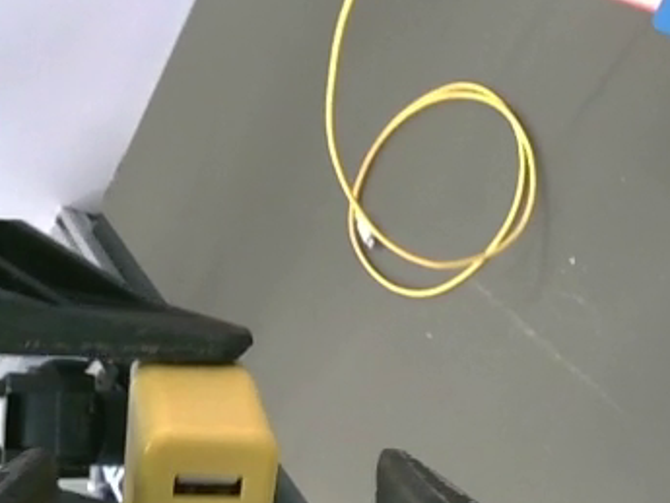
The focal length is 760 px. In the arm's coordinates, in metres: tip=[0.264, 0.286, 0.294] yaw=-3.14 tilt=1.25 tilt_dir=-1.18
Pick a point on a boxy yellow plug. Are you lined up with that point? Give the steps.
Boxy yellow plug: pixel (202, 449)
Going straight down, the gripper lands at: (215, 463)
Gap right in the picture ≈ 0.008 m
Gap up in the picture ≈ 0.002 m
Picture right, in the arm's axes = (cos(yaw), sin(yaw)) = (cos(-3.14), sin(-3.14)) = (-1.000, -0.002)
Picture up, in the arm's axes = (-sin(yaw), cos(yaw)) = (0.002, -1.000)
Move = gap right × picture right + gap up × picture up = 0.008 × (-1.000, -0.002) + 0.002 × (0.002, -1.000) = (-0.008, -0.002) m
Target = tip + move = (0.264, 0.286) + (-0.008, -0.002) = (0.256, 0.284) m
Length of the move = √((-0.008)² + (-0.002)²) = 0.008 m
Lined up (within 0.02 m)? 0.008 < 0.02, so yes
